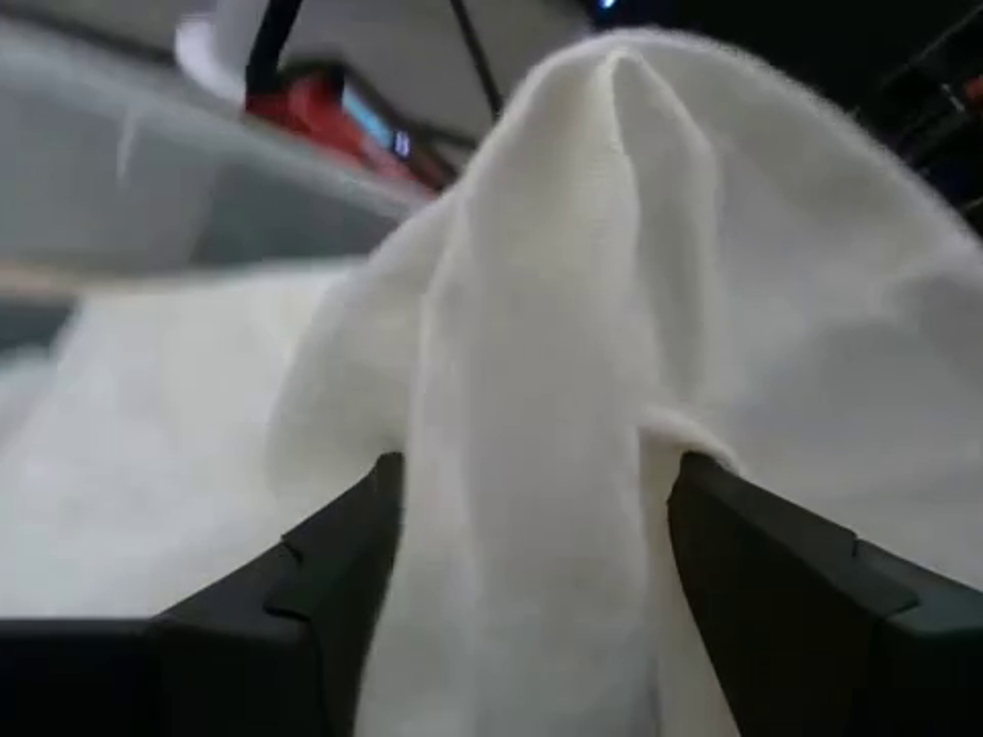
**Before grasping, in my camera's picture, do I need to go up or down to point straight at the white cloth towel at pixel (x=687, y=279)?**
Head up to aim at the white cloth towel at pixel (x=687, y=279).

